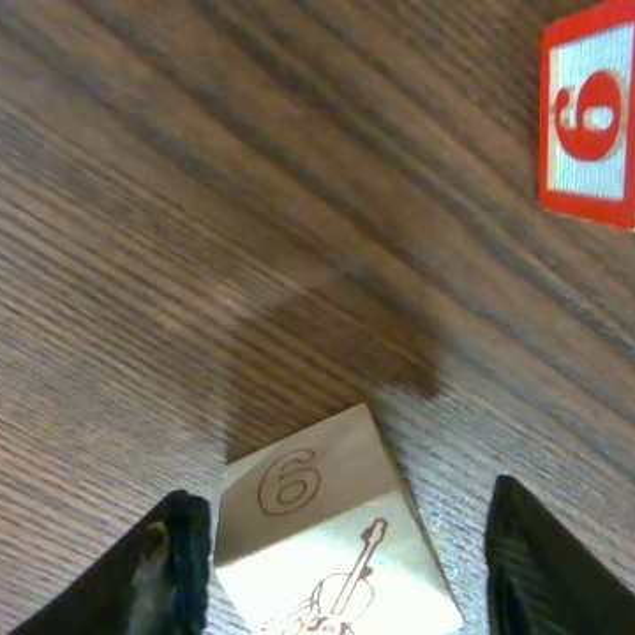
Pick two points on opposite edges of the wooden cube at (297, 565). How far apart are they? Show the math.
Physical size ≈ 3.1 cm
Edge pixels: (229, 596), (415, 513)
Size in the image = √((415 − 229)² + (596 − 513)²) = 204 px
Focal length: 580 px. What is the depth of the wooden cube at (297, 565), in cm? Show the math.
Distance from the camera = focal length × physical size ÷ size in the image = 580 × 3.1 ÷ 204 = 8.8 cm
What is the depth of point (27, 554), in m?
0.116
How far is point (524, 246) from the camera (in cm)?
10.9
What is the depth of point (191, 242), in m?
0.102
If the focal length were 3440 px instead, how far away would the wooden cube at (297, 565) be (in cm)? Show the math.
Distance from the camera = focal length × physical size ÷ size in the image = 3440 × 3.1 ÷ 204 = 52.3 cm
